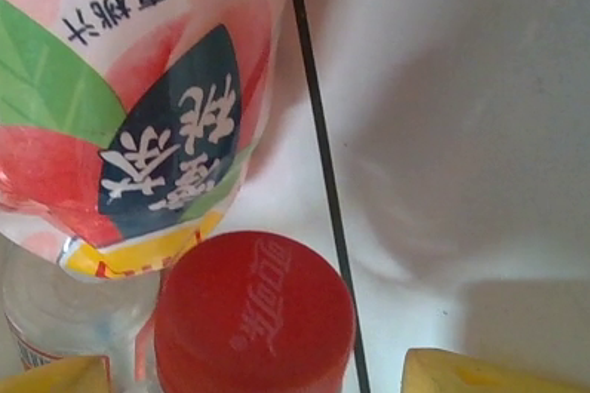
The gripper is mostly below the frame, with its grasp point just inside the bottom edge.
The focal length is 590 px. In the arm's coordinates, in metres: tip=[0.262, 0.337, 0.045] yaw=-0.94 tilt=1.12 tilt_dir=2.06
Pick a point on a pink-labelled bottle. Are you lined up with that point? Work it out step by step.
Pink-labelled bottle: at (122, 28)
Going straight down, the gripper lands at: (252, 384)
Error right in the picture ≈ -0.007 m
Error up in the picture ≈ 0.056 m
Picture right, in the arm's axes = (cos(yaw), sin(yaw)) = (cos(-0.94), sin(-0.94)) = (0.590, -0.808)
Picture up, in the arm's axes = (-sin(yaw), cos(yaw)) = (0.808, 0.590)
Move = error right × picture right + error up × picture up = -0.007 × (0.590, -0.808) + 0.056 × (0.808, 0.590) = (0.041, 0.039) m
Target = tip + move = (0.262, 0.337) + (0.041, 0.039) = (0.303, 0.376) m
Distance to move = √(0.041² + 0.039²) = 0.057 m
Lined up (within 0.02 m)? 0.057 ≥ 0.02, so no
